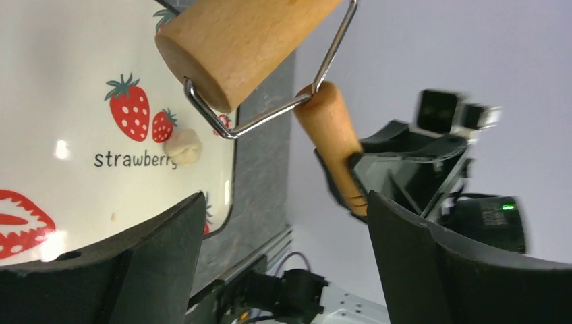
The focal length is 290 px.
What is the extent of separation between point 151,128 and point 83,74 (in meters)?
0.084

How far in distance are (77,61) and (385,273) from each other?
10.37 inches

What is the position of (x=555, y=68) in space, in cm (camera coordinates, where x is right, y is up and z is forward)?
(58.0, 20.8, 63.6)

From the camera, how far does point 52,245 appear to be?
0.218 meters

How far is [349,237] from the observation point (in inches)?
31.58

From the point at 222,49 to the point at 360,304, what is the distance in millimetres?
503

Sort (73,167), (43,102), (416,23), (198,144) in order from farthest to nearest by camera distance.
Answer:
(416,23) > (198,144) > (73,167) > (43,102)

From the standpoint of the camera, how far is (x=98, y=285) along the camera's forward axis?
0.065m

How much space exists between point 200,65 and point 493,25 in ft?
2.643

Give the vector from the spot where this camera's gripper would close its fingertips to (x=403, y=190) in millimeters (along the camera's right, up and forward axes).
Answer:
(85, -2, 66)

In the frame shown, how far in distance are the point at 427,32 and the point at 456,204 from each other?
22.99 inches

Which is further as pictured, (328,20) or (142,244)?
(328,20)

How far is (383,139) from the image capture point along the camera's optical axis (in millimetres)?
264

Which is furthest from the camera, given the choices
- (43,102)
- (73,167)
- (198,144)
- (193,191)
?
(193,191)

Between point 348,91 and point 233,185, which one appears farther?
point 348,91

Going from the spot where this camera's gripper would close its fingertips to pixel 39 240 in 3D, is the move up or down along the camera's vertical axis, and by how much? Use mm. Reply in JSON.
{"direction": "down", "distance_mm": 38}

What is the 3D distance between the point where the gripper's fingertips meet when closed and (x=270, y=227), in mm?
557

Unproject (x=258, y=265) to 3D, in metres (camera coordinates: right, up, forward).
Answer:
(-0.067, -0.212, 0.606)

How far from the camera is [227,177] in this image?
18.28 inches

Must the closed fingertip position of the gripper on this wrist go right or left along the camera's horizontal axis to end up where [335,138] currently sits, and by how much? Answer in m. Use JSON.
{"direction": "right", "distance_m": 0.030}

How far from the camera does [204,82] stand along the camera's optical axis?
0.111m

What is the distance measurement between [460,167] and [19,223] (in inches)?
12.84

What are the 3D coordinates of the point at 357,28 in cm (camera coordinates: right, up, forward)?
(17.4, 35.1, 75.8)

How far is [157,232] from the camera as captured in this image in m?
0.094

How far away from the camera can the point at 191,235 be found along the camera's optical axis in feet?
0.410

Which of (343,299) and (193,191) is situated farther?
(343,299)

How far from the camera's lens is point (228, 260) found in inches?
19.71
